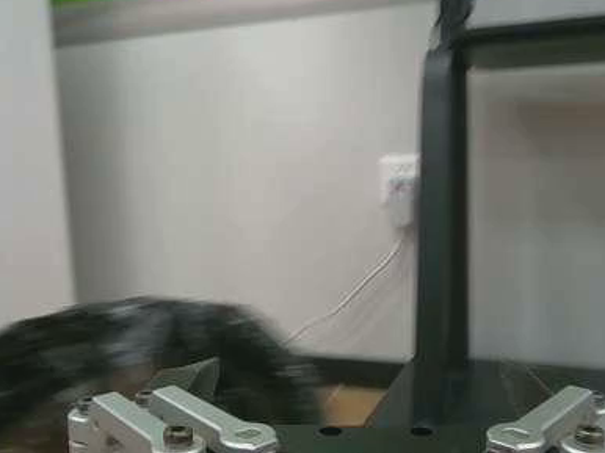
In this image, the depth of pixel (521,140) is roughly 992 mm.
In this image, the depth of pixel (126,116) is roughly 1267 mm.
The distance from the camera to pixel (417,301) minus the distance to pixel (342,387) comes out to -364 mm.
